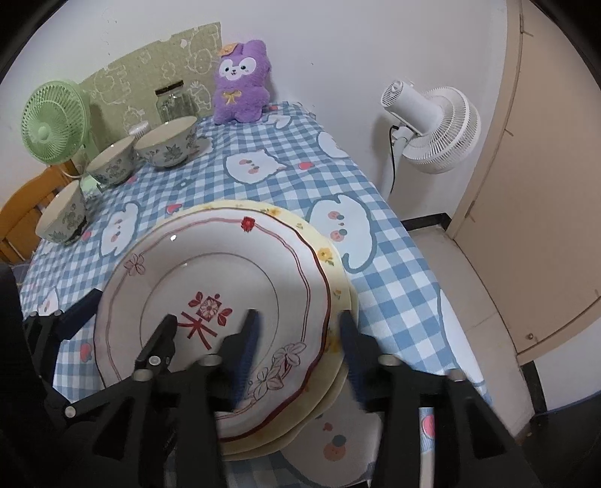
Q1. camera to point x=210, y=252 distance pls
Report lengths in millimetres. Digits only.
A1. 167

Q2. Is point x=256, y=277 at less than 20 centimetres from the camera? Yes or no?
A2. yes

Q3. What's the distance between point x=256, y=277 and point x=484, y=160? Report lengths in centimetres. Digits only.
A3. 116.9

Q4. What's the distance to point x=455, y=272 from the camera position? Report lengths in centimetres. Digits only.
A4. 102.7

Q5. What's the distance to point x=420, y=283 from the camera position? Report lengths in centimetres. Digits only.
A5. 19.2

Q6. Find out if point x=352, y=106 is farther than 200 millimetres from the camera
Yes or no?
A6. yes

